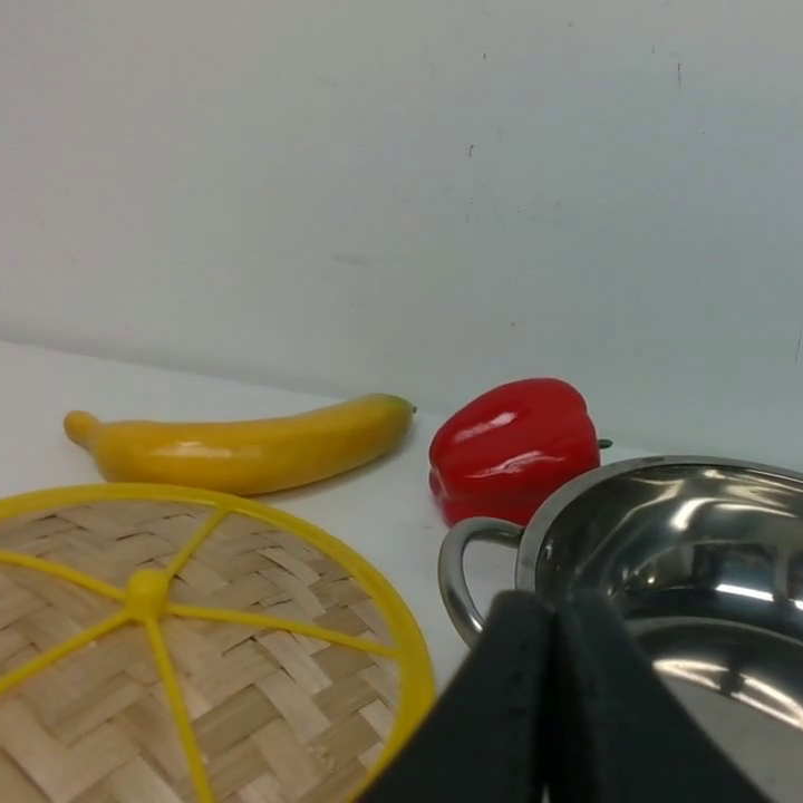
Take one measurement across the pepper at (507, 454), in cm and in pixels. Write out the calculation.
True size ~ 9.4 cm
Edges: (439, 507), (583, 398)
Size in pixels = sqrt((583 - 439)**2 + (507 - 398)**2) = 181 px
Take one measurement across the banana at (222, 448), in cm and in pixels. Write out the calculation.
True size ~ 16.2 cm
Edges: (93, 456), (402, 439)
Size in pixels = sqrt((402 - 93)**2 + (456 - 439)**2) = 309 px
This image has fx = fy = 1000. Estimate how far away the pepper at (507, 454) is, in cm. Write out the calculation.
Distance from the camera = focal length * true size / size in pixels = 1000 * 9.4 / 181 = 51.9 cm
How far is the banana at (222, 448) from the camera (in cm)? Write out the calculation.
Distance from the camera = focal length * true size / size in pixels = 1000 * 16.2 / 309 = 52.4 cm
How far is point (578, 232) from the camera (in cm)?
58.9
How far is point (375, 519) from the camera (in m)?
0.52
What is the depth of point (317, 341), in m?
0.61
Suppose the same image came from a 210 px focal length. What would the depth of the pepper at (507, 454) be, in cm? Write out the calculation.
Distance from the camera = focal length * true size / size in pixels = 210 * 9.4 / 181 = 10.9 cm
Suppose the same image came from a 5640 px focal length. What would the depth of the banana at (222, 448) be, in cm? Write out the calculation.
Distance from the camera = focal length * true size / size in pixels = 5640 * 16.2 / 309 = 295.7 cm
